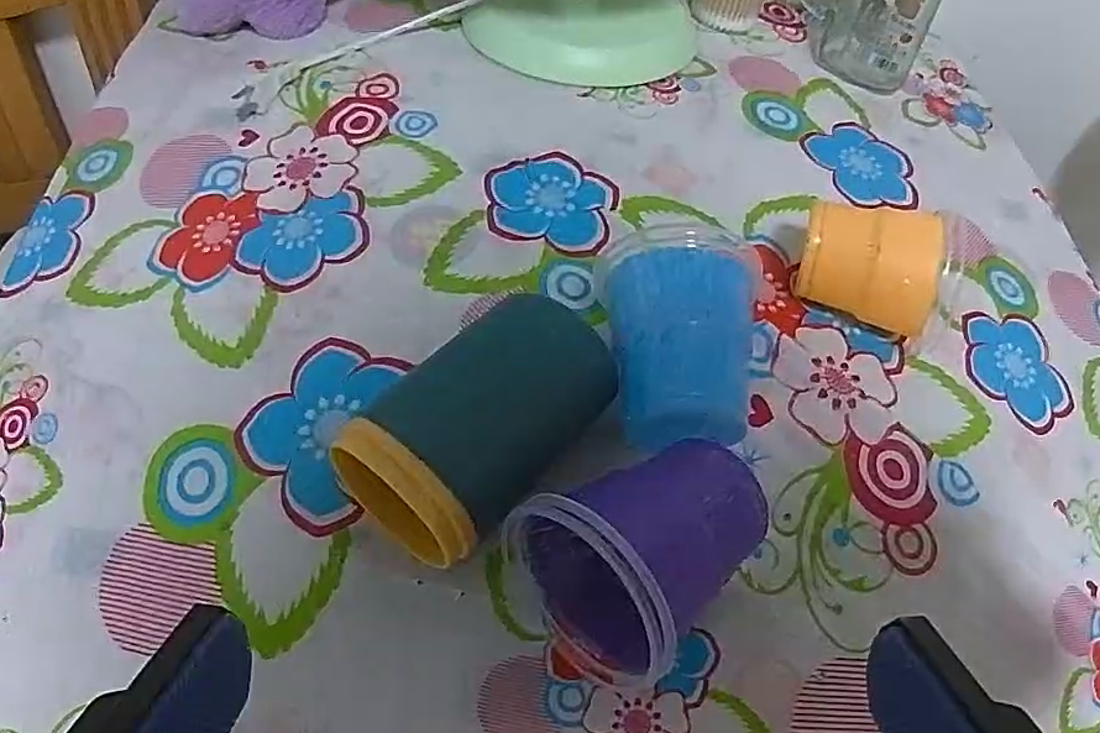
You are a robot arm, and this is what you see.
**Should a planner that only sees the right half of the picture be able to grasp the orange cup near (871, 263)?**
yes

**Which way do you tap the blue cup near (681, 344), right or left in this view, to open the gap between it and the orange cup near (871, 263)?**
left

